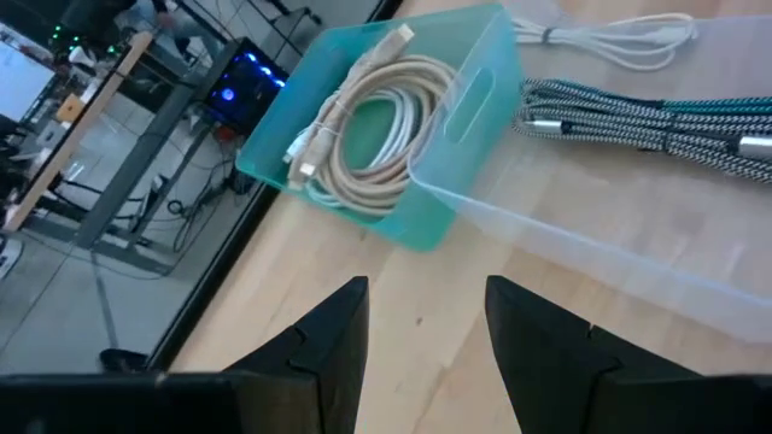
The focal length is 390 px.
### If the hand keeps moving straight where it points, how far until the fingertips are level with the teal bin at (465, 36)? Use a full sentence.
The approach depth from the fingertips to the teal bin is about 24.9 centimeters.

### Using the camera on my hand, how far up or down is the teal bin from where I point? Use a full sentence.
The end-effector-frame vertical offset from the gripper line to the teal bin comes out to 8.8 centimeters up.

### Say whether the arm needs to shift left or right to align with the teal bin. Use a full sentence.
With respect to the fingers, the teal bin is located on the right.

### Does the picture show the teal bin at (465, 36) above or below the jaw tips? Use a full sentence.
The teal bin at (465, 36) appears above the jaw tips in the picture.

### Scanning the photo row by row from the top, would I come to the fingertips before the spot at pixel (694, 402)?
Yes.

